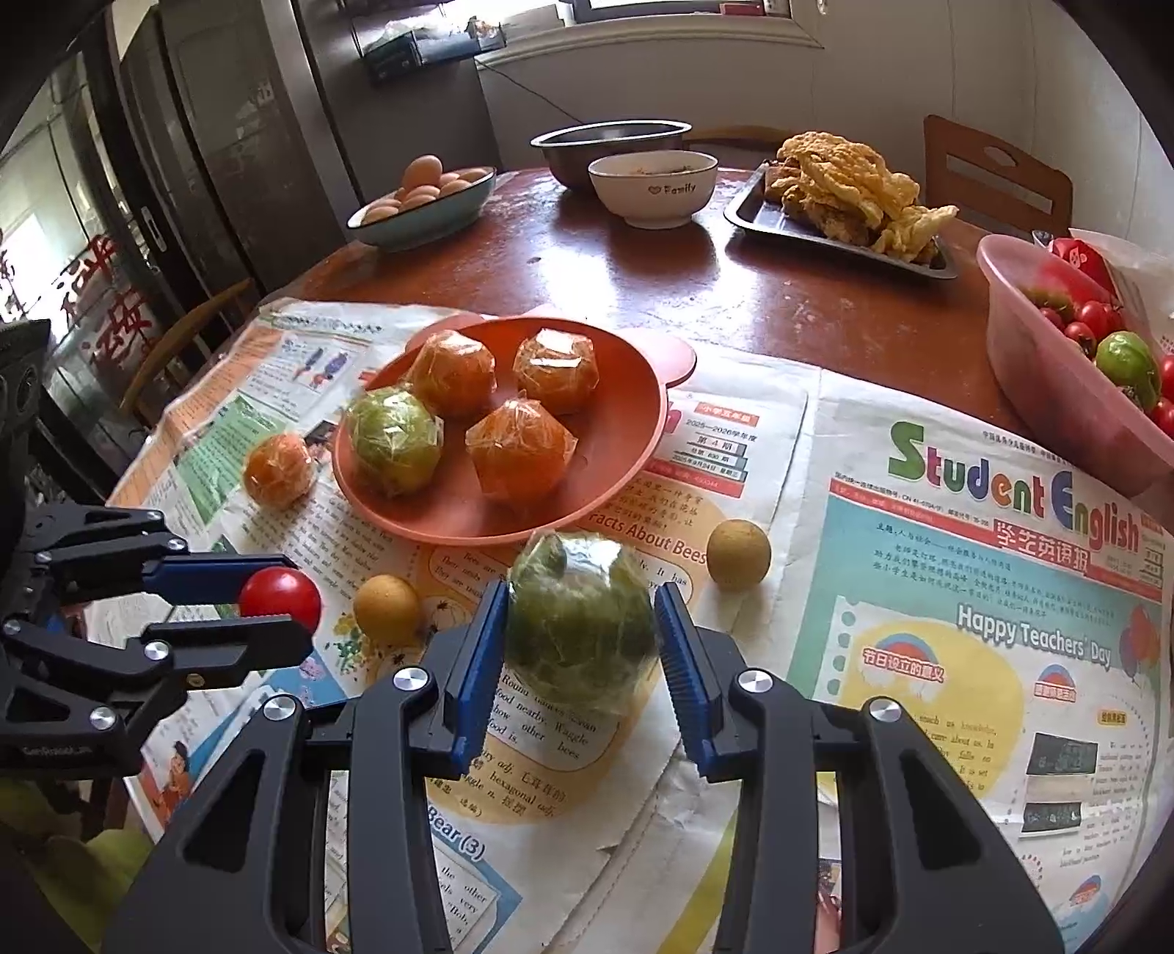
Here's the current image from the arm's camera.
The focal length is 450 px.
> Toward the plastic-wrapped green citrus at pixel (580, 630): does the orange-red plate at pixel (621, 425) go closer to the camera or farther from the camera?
closer
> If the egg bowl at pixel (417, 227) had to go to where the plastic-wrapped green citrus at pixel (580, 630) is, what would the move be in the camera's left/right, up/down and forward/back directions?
17.1 centimetres right, 30.1 centimetres down, 29.7 centimetres back
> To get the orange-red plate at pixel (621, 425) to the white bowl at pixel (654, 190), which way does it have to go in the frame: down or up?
up
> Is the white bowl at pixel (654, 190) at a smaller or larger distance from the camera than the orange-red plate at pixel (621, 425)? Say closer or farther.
farther
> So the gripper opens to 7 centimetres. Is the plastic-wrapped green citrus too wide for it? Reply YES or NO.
NO
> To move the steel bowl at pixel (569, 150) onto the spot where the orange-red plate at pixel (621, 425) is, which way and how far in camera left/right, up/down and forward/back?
3.0 centimetres right, 32.4 centimetres down, 18.9 centimetres back
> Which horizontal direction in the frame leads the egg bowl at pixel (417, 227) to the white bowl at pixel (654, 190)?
right
